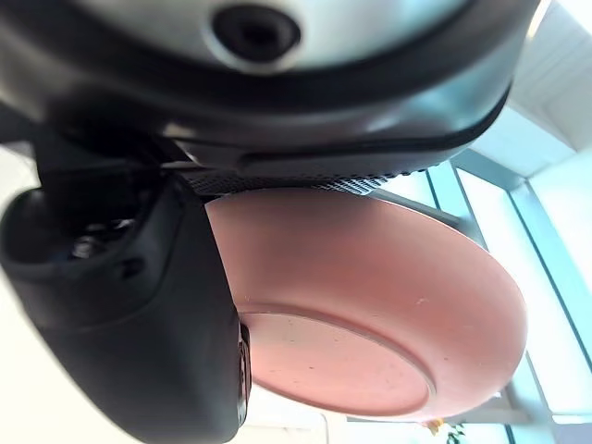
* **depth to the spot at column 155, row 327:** 5.4 cm
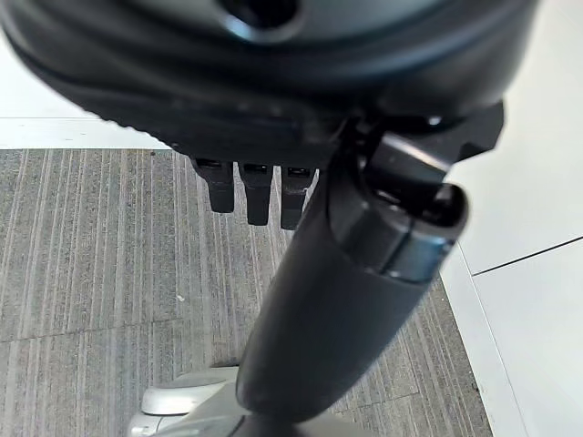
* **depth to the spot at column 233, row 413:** 8.8 cm
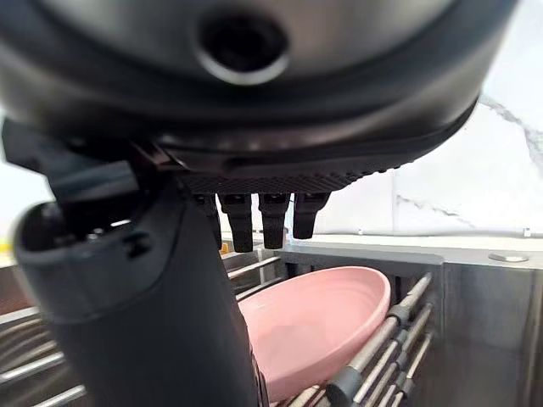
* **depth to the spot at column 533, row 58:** 28.4 cm
